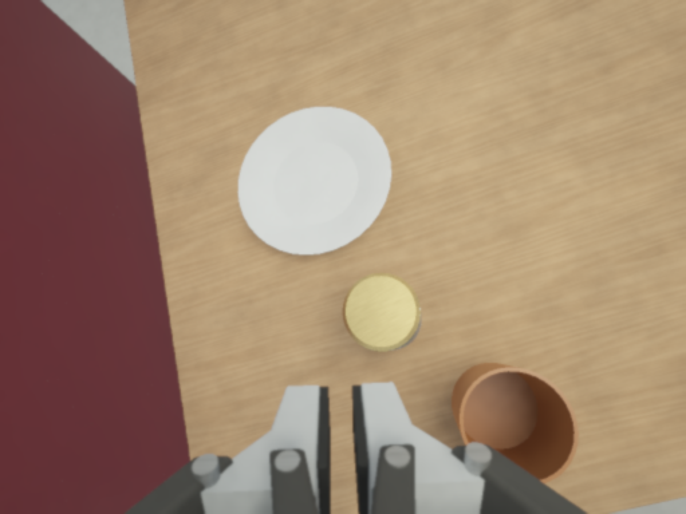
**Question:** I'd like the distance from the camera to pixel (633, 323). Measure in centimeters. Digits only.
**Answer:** 40.9

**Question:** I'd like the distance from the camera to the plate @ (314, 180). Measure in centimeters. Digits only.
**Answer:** 52.2

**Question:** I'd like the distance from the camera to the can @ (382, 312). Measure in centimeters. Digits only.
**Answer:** 35.7

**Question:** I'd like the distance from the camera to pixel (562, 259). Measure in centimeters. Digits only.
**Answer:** 43.8

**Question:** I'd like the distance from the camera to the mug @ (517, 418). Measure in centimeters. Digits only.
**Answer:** 40.7

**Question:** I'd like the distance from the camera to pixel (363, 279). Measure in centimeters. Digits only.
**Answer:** 36.9

